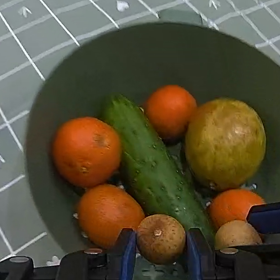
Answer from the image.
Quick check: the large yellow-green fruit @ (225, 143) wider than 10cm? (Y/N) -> N
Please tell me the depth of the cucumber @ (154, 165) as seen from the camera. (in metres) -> I'd say 0.225m.
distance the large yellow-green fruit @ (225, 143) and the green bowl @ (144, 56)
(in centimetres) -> I'd say 8.8cm.
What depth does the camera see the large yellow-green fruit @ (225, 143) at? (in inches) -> Somewhere near 8.7in.
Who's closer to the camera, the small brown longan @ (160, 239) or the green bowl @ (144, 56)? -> The closer one is the small brown longan.
